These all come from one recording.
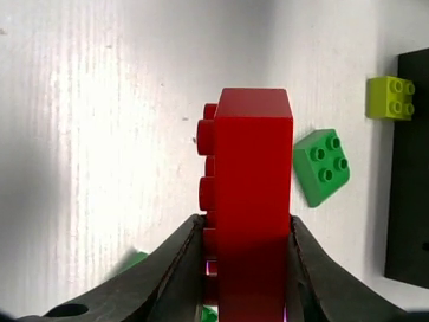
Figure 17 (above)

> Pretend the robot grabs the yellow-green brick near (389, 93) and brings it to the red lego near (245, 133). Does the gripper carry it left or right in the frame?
left
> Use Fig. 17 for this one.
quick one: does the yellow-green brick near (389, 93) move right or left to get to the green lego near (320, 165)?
left
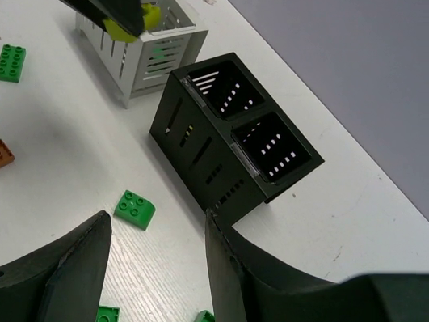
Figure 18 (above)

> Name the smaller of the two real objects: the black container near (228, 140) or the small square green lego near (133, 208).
small square green lego
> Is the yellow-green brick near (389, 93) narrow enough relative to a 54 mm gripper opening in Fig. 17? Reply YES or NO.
YES
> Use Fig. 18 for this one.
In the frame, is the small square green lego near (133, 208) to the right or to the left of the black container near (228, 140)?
left
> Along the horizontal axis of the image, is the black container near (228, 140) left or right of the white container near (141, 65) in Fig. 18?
right
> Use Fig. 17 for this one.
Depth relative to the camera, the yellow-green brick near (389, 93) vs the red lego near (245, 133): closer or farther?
farther
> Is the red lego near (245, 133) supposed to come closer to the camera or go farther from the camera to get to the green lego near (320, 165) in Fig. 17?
farther
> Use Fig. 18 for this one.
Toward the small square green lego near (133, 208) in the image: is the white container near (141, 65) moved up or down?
down
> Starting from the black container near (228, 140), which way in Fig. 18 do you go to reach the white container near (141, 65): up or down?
up
